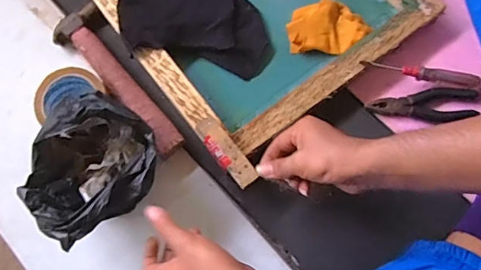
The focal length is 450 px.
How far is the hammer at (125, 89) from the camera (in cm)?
64.3
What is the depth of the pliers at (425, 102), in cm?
61.1
